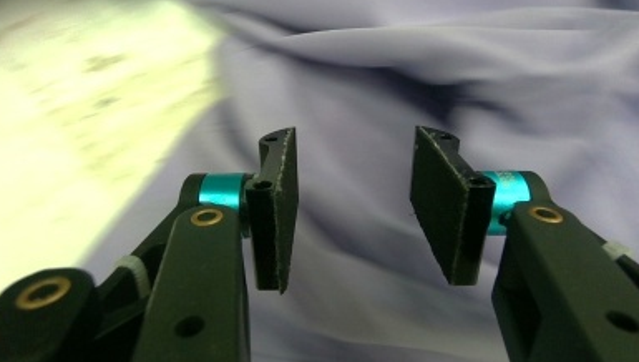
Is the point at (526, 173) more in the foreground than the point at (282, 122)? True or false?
true
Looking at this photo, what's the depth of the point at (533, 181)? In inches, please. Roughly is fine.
Somewhere near 3 inches.
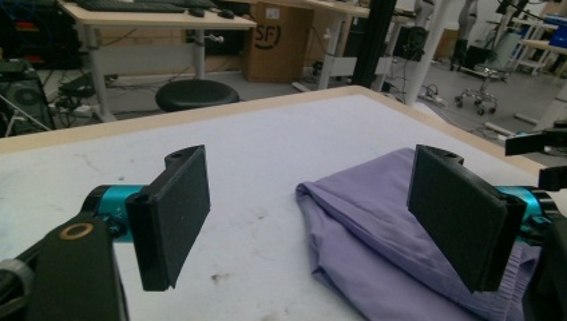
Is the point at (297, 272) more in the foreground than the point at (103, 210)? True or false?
false
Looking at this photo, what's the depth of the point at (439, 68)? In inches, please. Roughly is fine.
Somewhere near 157 inches.
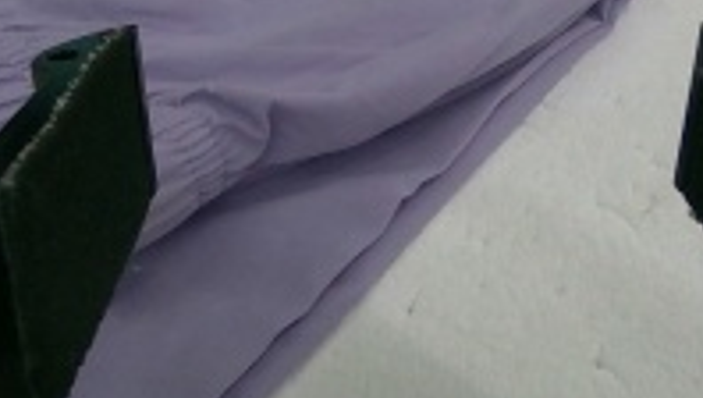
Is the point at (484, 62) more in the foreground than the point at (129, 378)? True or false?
false
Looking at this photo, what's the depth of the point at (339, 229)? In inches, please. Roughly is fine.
Somewhere near 7 inches.
